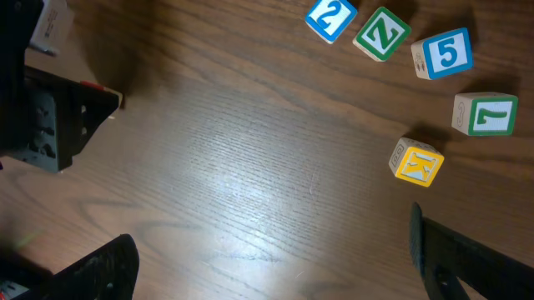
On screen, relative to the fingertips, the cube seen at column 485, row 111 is higher.
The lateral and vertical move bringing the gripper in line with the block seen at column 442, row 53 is 13cm right and 5cm up.
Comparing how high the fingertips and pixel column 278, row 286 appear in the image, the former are higher.
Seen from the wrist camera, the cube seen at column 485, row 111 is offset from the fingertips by 17cm right.
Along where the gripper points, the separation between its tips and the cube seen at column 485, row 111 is 13cm.
